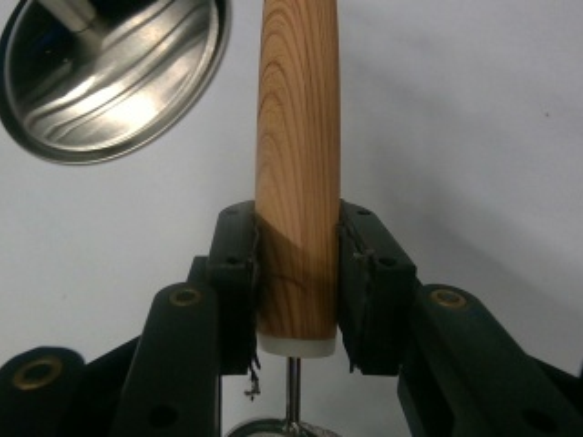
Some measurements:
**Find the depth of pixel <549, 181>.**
Around 15.7 cm.

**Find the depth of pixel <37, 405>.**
Around 4.9 cm.

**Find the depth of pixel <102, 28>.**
Around 19.8 cm.

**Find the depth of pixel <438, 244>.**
Around 15.8 cm.

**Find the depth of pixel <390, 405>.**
Around 14.7 cm.

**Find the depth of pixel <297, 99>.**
Around 9.7 cm.

